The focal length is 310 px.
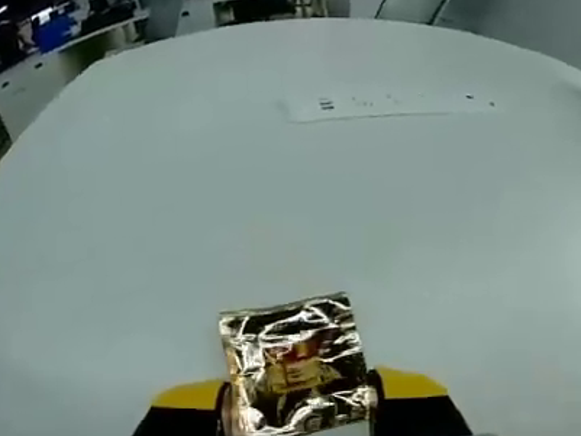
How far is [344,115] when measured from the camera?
282 millimetres

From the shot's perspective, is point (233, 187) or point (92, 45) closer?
point (233, 187)

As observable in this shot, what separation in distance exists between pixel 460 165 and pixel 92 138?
0.39 meters

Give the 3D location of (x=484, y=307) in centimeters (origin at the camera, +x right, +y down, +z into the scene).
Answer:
(10.6, 4.8, 13.8)

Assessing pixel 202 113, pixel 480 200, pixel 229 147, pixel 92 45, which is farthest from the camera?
pixel 92 45

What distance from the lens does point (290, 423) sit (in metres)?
0.11

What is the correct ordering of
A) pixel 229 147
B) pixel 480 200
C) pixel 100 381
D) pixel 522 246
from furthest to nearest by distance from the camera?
pixel 229 147, pixel 480 200, pixel 522 246, pixel 100 381

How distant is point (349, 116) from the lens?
0.917 ft

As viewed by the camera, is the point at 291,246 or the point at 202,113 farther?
the point at 202,113

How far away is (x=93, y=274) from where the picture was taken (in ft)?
0.54

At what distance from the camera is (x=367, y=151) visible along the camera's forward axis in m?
0.24

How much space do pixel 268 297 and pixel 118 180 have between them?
0.575ft

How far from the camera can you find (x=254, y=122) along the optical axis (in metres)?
0.28

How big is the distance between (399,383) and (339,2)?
2838 millimetres

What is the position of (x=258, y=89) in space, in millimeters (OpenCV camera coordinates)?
(-38, -153, 339)

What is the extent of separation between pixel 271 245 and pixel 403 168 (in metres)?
0.12

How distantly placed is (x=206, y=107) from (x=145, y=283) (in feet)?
0.72

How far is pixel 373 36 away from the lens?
1.786 ft

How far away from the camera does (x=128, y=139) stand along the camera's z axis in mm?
281

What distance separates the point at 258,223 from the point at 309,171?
0.197 feet

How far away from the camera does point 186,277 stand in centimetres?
16.3

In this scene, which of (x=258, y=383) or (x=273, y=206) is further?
(x=273, y=206)

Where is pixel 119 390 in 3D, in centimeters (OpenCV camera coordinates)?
(-8.5, 8.4, 11.6)
